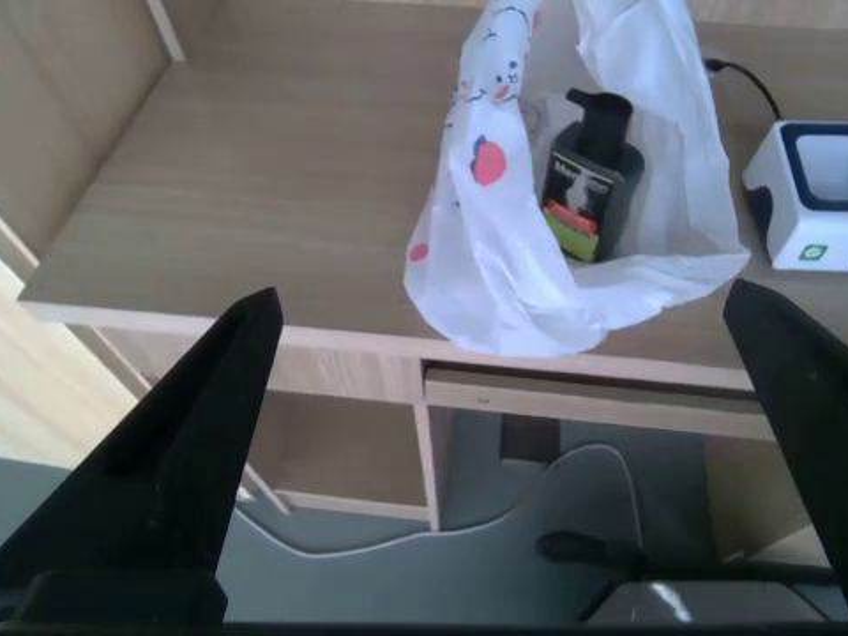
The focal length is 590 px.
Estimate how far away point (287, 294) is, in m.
0.469
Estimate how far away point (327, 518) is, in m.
1.082
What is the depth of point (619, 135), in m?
0.396
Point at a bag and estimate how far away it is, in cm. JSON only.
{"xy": [514, 301], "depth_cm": 37.6}
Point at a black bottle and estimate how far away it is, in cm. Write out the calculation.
Pixel: (594, 170)
Opposite edges: (547, 162), (635, 188)
Size in the image = √((635 − 547)² + (188 − 162)²) = 92 px
Physical size ≈ 6.6 cm
Depth = focal length × physical size ÷ size in the image = 590 × 6.6 ÷ 92 = 42.3 cm
